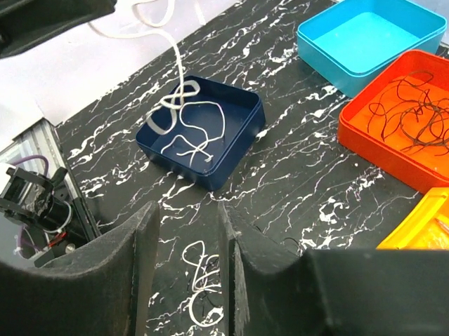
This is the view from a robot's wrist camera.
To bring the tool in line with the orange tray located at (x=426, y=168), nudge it right.
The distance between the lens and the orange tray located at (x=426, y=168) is 39.1 cm.
